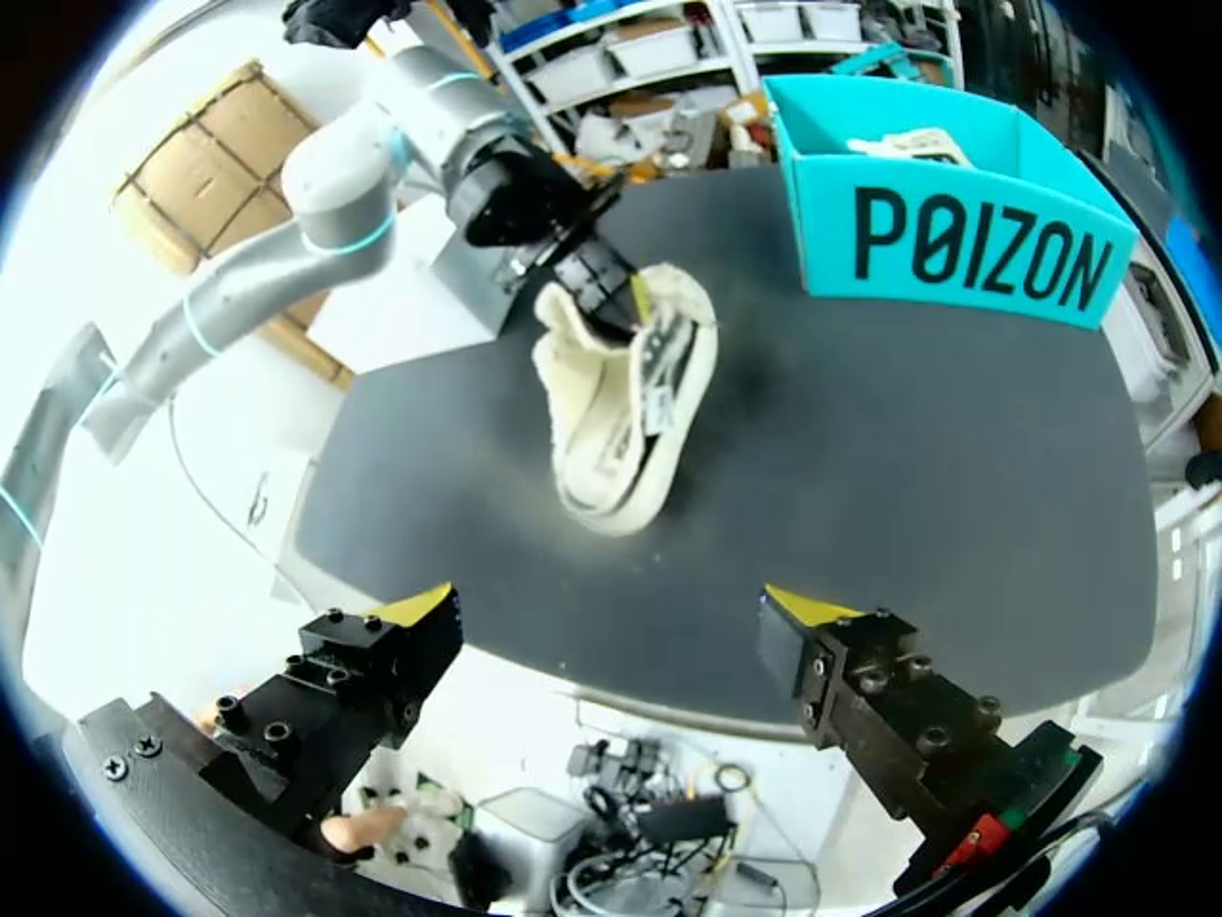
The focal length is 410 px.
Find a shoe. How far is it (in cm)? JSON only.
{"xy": [613, 425], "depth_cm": 33.0}
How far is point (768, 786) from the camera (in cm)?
61.9
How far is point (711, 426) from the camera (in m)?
0.333
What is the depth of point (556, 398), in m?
0.316
